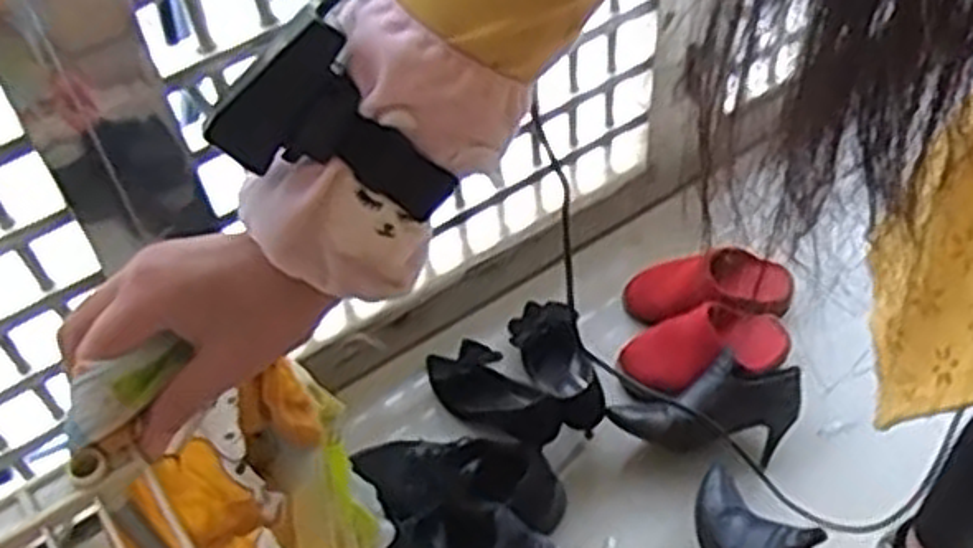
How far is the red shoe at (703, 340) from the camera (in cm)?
141.7
